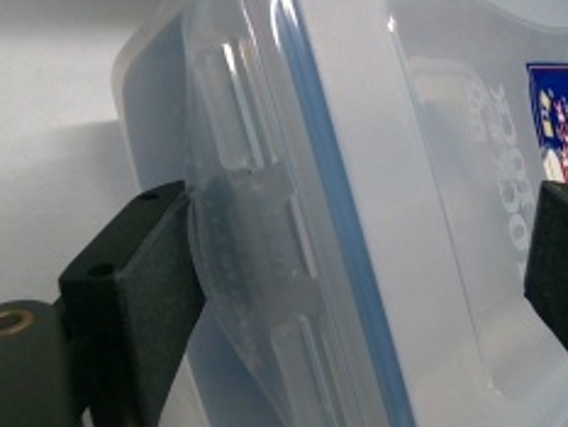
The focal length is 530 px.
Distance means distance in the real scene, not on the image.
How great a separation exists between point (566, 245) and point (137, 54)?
3.64 inches

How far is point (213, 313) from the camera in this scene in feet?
0.333

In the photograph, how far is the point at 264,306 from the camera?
9.1 cm

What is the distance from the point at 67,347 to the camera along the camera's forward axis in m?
0.072

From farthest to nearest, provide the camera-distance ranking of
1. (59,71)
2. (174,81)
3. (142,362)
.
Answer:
(59,71)
(174,81)
(142,362)

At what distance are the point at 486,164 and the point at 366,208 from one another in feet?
0.145

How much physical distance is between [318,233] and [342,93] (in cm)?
2.9

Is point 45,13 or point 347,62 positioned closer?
point 347,62

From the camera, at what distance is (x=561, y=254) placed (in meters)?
0.091

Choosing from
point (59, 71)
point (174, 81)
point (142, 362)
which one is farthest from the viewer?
point (59, 71)

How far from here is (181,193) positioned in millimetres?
98

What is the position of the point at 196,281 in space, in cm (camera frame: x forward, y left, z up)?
(10.0, 1.6, -1.3)

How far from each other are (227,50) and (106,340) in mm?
48

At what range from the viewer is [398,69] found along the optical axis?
0.101m

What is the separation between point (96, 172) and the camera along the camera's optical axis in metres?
0.144

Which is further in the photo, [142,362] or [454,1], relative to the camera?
[454,1]

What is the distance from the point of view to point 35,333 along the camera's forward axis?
0.225ft

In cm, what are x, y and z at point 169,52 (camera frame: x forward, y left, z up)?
(10.5, 2.2, 3.1)

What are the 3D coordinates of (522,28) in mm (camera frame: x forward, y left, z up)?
(156, -73, 56)

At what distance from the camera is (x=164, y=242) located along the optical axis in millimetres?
86

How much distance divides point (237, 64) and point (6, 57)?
8.8 cm

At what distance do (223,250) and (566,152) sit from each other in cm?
12.0

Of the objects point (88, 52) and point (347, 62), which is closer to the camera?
point (347, 62)
